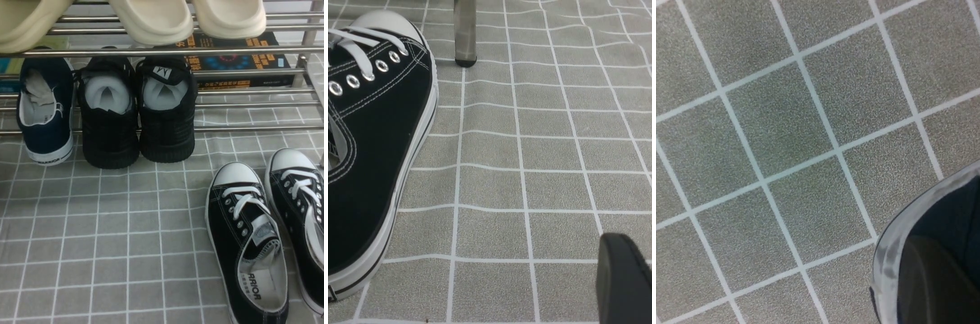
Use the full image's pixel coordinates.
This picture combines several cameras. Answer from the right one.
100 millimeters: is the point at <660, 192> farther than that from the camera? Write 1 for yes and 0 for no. 1
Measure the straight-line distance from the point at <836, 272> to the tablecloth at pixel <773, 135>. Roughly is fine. 75 millimeters
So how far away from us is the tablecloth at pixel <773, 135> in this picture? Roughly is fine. 193 millimeters
